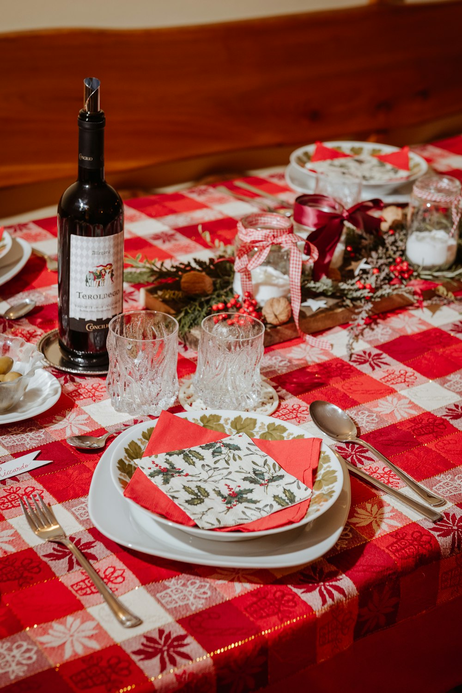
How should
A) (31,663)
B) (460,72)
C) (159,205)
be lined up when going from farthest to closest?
(460,72) → (159,205) → (31,663)

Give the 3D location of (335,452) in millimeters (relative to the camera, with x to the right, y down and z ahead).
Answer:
(119, 121, 801)

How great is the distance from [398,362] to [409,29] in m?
2.26

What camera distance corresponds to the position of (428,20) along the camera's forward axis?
2.91 m

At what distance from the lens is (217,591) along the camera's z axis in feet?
2.11

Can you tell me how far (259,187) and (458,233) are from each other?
583 mm

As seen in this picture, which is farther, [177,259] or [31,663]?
[177,259]

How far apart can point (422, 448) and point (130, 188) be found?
1951 millimetres

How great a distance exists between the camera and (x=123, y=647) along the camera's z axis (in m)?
0.58

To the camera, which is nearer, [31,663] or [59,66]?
[31,663]

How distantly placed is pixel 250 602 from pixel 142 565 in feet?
0.36

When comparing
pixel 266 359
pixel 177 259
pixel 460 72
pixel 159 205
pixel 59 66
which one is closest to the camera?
pixel 266 359

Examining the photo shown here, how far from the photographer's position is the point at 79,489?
30.3 inches

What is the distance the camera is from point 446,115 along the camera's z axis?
10.7 ft

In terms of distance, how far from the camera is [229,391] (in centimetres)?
93

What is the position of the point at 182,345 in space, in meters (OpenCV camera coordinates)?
(-0.08, 0.00, 1.10)

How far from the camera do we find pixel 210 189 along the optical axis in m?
1.73

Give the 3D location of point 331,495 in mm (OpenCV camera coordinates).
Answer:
(101, 148, 700)

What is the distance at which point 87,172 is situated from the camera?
0.87 m

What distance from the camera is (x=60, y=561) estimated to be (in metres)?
0.67

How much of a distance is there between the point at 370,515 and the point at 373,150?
4.34ft

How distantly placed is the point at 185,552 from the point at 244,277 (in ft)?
1.78

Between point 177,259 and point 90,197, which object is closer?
point 90,197
